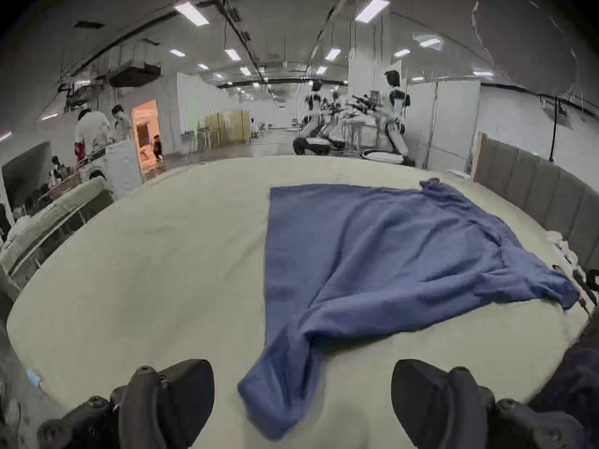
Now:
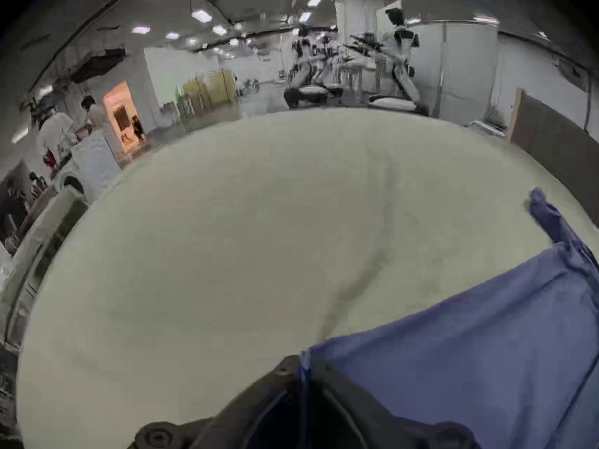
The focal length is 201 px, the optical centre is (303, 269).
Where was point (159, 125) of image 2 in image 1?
[178, 150]
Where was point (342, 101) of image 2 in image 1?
[342, 153]
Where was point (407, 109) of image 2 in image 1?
[394, 161]
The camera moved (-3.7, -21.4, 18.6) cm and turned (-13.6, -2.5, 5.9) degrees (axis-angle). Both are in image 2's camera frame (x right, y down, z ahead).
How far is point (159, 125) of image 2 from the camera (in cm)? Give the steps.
In image 1: (178, 150)
Lens distortion: too large to triangulate
Depth by eye ~ 397.6 cm
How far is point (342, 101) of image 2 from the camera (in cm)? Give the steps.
In image 1: (342, 153)
Lens distortion: too large to triangulate
Depth by eye ~ 287.6 cm
